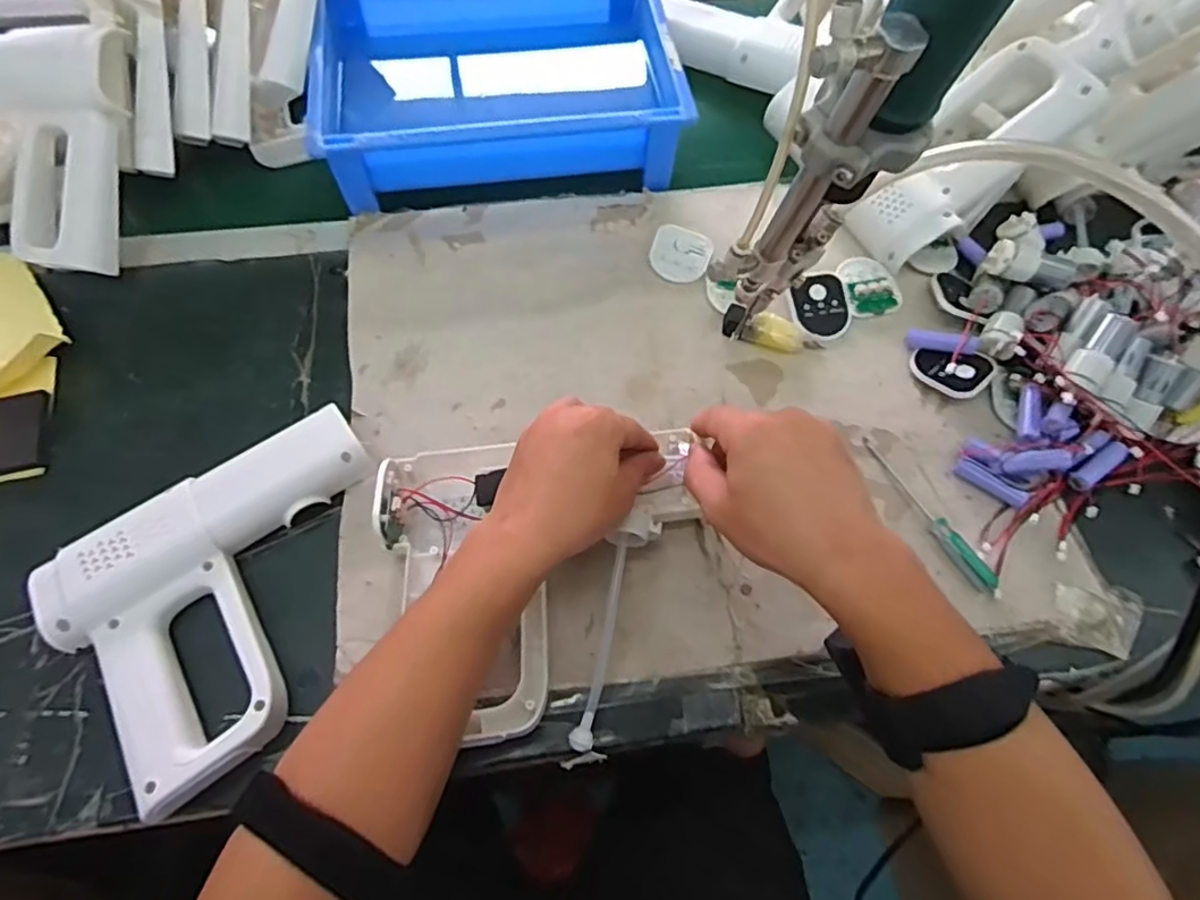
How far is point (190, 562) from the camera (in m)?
0.391
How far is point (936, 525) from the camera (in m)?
0.451
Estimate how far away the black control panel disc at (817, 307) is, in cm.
53.4
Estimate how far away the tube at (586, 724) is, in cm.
39.6
